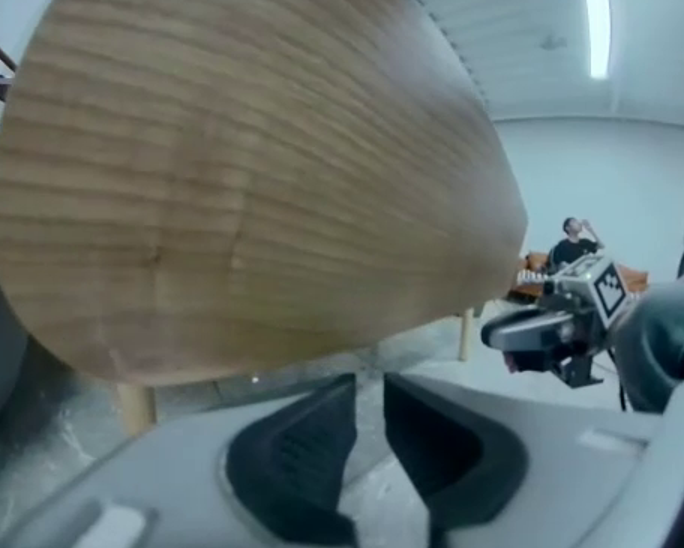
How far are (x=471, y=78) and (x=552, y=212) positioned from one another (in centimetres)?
206.2

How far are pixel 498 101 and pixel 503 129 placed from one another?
0.434 metres

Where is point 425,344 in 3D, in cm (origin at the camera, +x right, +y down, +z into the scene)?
(29.5, 25.6, 76.2)

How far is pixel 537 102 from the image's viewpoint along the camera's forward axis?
1.952 m

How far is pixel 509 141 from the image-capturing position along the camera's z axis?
8.119 feet

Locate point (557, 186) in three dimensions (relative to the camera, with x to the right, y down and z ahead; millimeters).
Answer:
(2782, -1112, 2080)

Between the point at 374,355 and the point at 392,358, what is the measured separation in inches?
2.16

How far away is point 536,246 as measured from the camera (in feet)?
7.691

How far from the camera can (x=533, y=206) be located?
7.685 ft

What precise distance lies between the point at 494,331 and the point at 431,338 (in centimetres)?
66.1

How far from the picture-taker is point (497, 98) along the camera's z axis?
2.239 metres

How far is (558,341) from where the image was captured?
165 mm

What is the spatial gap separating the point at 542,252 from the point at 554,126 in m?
1.849

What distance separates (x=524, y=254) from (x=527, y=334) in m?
3.197

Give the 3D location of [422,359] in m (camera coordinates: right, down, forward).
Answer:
(0.245, 0.268, 0.654)

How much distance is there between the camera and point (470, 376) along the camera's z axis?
23.82 inches

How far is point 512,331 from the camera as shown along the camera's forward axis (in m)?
0.193

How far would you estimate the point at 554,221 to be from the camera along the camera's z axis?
2152mm
